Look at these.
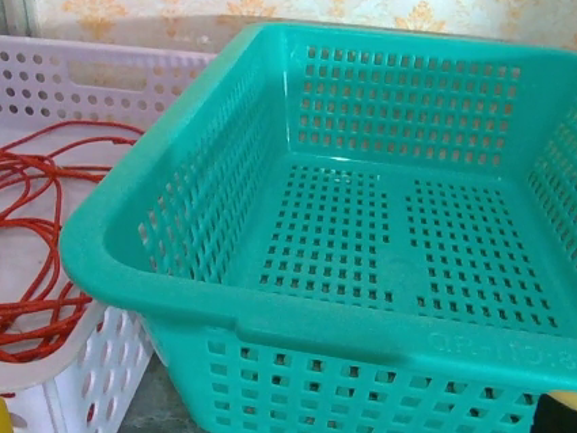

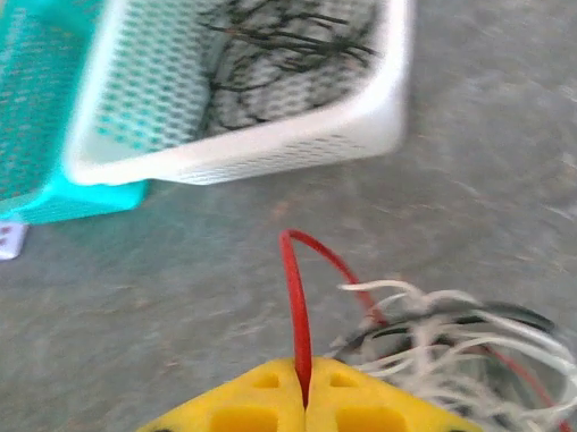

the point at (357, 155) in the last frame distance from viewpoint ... 0.30 m
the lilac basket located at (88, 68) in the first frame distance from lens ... 0.43 m
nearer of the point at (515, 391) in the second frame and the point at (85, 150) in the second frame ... the point at (515, 391) in the second frame
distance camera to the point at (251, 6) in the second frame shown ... 0.43 m
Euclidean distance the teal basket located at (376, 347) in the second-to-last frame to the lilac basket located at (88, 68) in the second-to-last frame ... 0.38 m
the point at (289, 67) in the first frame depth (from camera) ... 0.43 m
